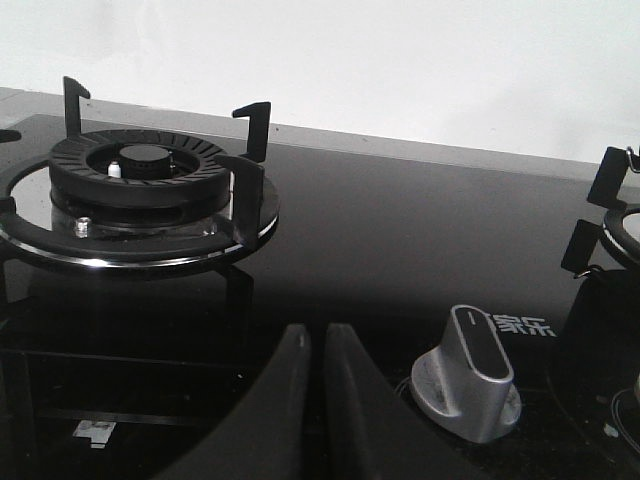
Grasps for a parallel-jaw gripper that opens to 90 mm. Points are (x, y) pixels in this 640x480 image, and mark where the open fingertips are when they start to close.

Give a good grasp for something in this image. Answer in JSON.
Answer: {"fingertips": [[377, 360], [537, 426]]}

